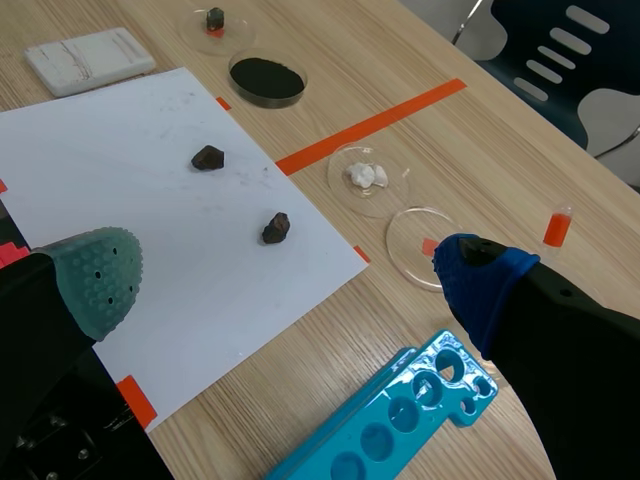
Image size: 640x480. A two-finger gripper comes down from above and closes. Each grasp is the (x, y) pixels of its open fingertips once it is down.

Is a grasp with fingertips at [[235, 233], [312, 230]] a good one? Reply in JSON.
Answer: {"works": true}

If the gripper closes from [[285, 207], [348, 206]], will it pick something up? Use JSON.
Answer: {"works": false, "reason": "misses"}

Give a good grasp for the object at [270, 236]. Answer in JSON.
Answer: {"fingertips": [[252, 226], [298, 238]]}

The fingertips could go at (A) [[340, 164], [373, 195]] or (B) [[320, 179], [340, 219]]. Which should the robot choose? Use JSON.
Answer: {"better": "A", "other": "misses"}

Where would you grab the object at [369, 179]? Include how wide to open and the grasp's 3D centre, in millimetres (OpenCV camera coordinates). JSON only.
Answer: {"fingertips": [[357, 160], [375, 197]], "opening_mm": 48, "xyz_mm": [41, -61, 402]}

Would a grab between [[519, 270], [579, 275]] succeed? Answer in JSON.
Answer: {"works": false, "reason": "misses"}

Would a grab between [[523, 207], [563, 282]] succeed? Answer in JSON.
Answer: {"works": true}

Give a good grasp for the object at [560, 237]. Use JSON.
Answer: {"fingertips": [[523, 216], [556, 272]]}

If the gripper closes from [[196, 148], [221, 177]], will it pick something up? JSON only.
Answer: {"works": true}

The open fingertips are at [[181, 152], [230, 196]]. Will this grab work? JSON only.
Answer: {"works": false, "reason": "slips"}

